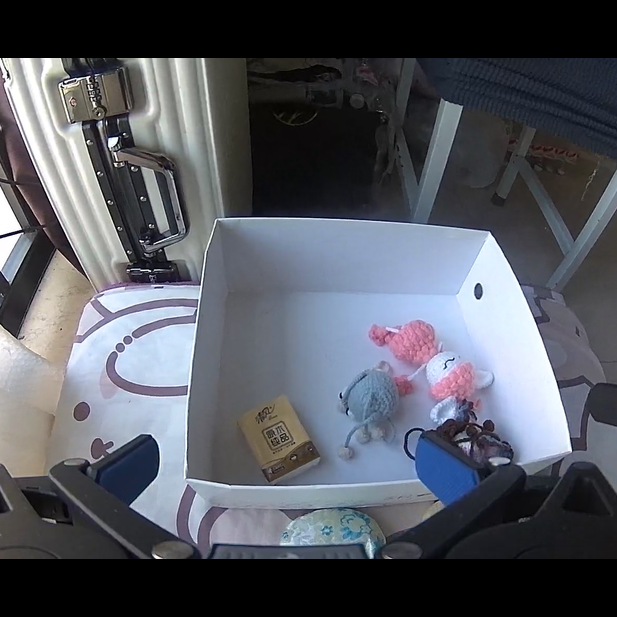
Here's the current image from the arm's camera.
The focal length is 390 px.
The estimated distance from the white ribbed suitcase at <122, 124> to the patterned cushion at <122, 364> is 26.4 cm.
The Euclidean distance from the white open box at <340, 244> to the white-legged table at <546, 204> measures 58.0 cm.
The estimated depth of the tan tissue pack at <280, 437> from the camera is 33.6 cm.
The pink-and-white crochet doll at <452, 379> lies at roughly 36.2 cm from the camera.
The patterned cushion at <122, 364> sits 40.6 cm from the camera.
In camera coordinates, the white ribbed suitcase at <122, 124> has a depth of 32.0 cm.
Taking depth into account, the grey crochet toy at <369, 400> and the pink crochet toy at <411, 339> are 8.7 cm apart.
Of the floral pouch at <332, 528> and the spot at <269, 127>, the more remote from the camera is the spot at <269, 127>.
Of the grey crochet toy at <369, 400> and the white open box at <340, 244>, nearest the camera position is the grey crochet toy.
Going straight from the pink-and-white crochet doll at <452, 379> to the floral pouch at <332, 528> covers 18.3 cm.
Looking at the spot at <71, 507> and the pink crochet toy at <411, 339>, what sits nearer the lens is the spot at <71, 507>.
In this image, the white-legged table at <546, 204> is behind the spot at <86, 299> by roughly 16.3 cm.
